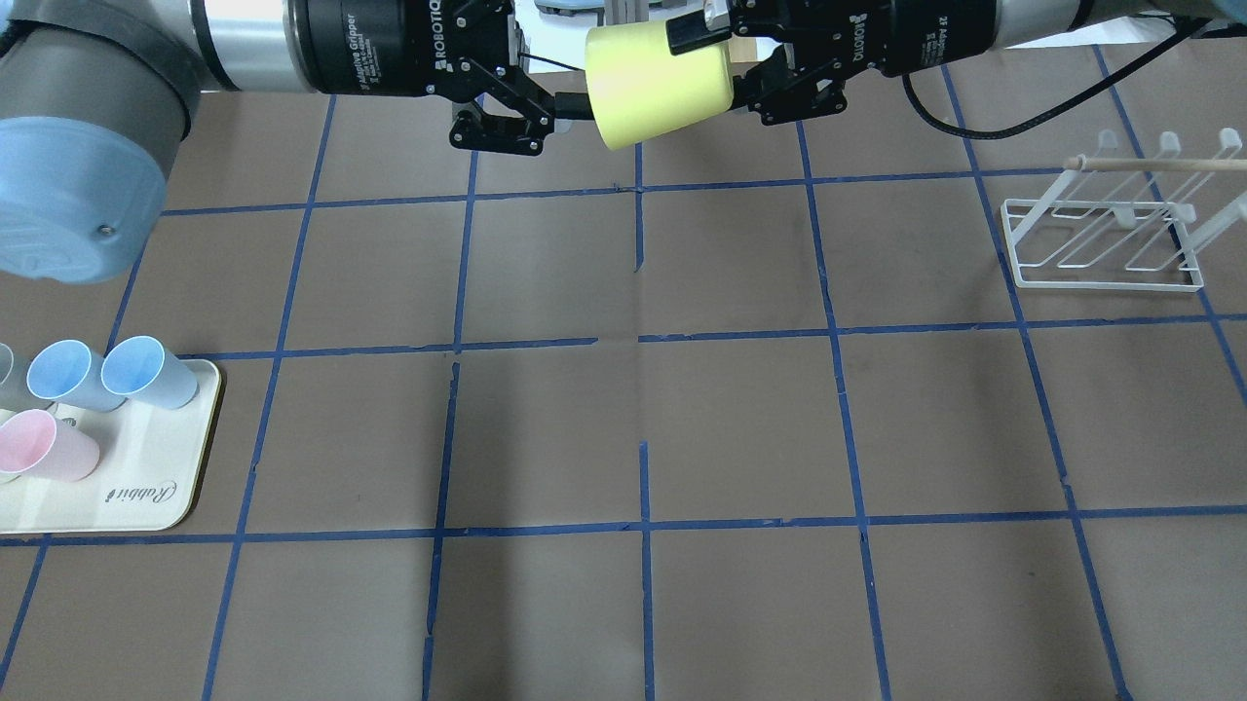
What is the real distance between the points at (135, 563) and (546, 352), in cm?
53.8
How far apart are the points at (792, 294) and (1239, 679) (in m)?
0.612
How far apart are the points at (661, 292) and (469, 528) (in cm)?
38.4
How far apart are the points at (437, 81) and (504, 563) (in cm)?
54.8
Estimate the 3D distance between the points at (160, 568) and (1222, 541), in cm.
120.0
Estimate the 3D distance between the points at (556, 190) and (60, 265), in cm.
71.9
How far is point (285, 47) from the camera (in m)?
0.358
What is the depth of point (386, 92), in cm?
38.8
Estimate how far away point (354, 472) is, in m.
0.830
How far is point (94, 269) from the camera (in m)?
0.318
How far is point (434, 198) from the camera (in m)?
0.995
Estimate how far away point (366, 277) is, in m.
0.947
